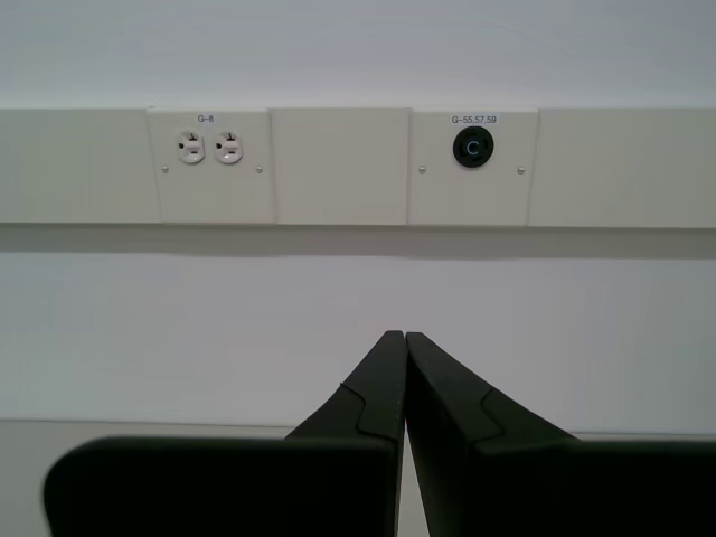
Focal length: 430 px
I need to know if point [425, 459] is closer than 190 mm to the camera. Write 1 for yes and 0 for no.
1

depth from camera for point [86, 248]
Measure in mm.
Approximately 519 mm.

Say the depth of point [214, 332]. Measure in mm.
Approximately 555 mm.

Could you check which is nearer to the camera, point [386, 71] or point [417, 349]?
Point [417, 349].

Estimate the true distance between point [386, 71] and point [214, 332]. Measure in mm.
Approximately 372 mm.

Which of the two, point [352, 396] or point [252, 431], is further from the camera?
Point [252, 431].

